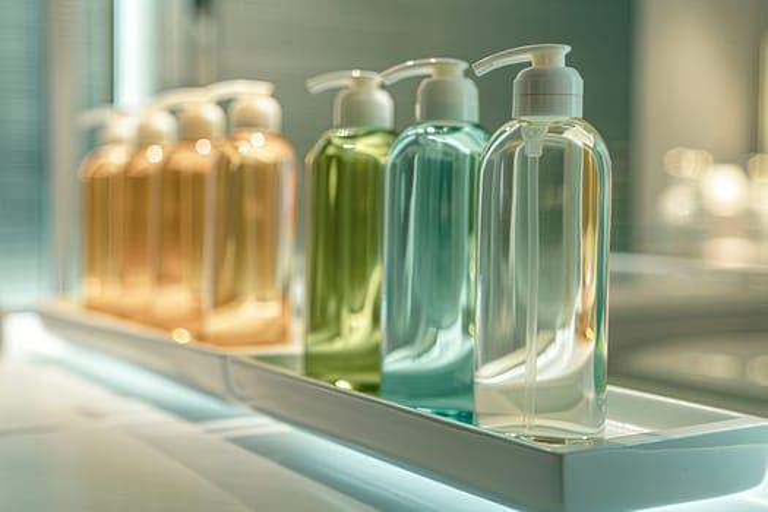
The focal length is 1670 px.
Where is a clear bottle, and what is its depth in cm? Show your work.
Location: (541, 259)
Edge pixels: (541, 438), (544, 46)
Apparent size = sqrt((544 - 541)**2 + (438 - 46)**2) = 392 px
Actual size ~ 19.3 cm
Depth = focal length * actual size / apparent size = 1670 * 19.3 / 392 = 82.2 cm
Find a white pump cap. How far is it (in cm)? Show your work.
Location: (540, 81)
Edge pixels: (490, 56), (582, 103)
Apparent size = sqrt((582 - 490)**2 + (103 - 56)**2) = 103 px
Actual size ~ 5.1 cm
Depth = focal length * actual size / apparent size = 1670 * 5.1 / 103 = 82.7 cm
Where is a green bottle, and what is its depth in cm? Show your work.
Location: (432, 243)
Edge pixels: (426, 407), (438, 59)
Apparent size = sqrt((438 - 426)**2 + (407 - 59)**2) = 348 px
Actual size ~ 18.9 cm
Depth = focal length * actual size / apparent size = 1670 * 18.9 / 348 = 90.7 cm
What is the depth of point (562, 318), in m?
0.819
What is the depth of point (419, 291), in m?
0.907
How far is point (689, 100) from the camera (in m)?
0.959
